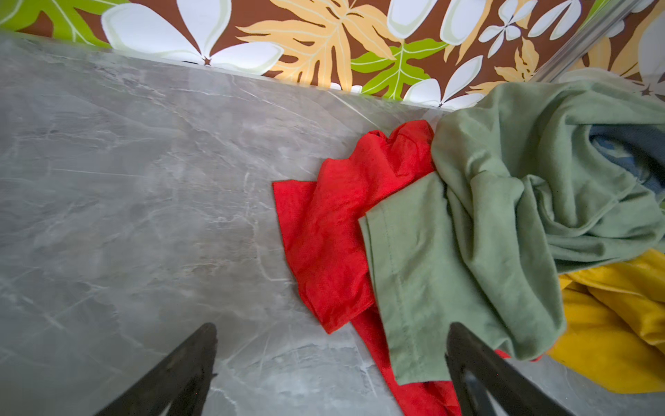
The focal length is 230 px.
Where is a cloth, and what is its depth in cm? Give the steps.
Position in the image: (537, 211)
Opposite edges: (493, 89), (553, 344)
Span in the image = √((553 - 493)² + (344 - 89)²) = 262 px
True span ≈ 22.7 cm
Depth = focal length × true span / span in the image = 230 × 22.7 / 262 = 19.9 cm
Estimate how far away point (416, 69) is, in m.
0.473
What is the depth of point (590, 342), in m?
0.198
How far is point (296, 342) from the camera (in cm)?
20.0
